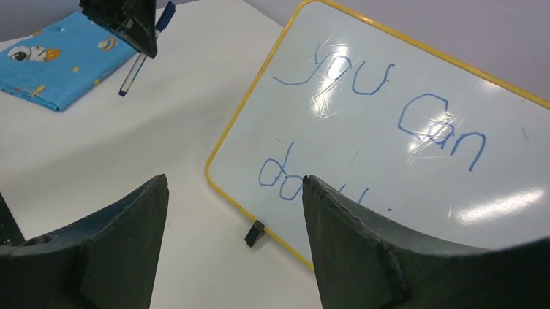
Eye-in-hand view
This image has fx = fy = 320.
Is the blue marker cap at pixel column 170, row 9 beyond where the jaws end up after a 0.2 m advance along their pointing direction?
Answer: yes
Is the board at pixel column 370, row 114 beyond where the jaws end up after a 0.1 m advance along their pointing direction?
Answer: yes
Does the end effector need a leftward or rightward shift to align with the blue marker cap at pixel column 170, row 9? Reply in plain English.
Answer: The lateral correction needed for the blue marker cap at pixel column 170, row 9 is to the left.
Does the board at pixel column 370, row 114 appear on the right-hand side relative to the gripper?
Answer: yes
